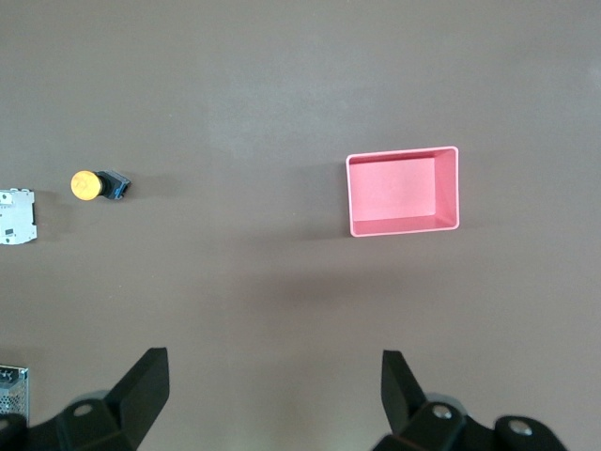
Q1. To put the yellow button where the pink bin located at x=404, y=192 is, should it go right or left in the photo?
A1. right

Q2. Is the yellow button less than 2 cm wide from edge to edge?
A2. Nope

